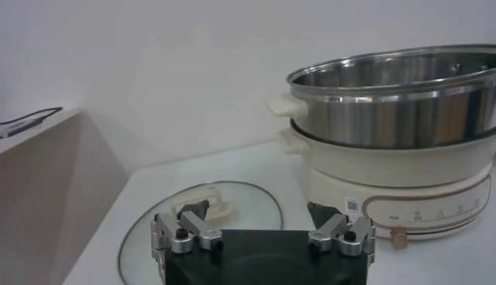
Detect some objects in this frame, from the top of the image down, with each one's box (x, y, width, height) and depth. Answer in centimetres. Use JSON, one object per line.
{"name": "stainless steel steamer pot", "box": [269, 45, 227, 104], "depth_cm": 25.8}
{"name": "power strip", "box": [0, 118, 44, 21], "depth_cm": 45.2}
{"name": "white electric cooker", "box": [277, 129, 219, 119], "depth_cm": 31.3}
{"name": "glass pot lid", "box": [118, 181, 165, 104], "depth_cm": 48.7}

